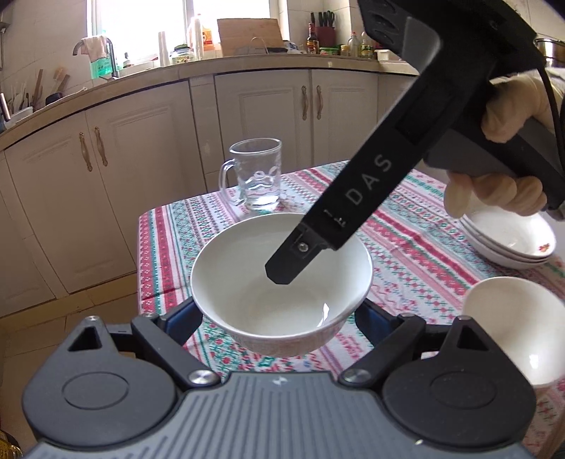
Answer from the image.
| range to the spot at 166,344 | 2.9 in |
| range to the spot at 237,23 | 40.1 in |
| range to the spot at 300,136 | 40.2 in |
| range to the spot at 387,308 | 9.3 in |
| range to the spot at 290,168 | 42.6 in |
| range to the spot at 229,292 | 6.5 in |
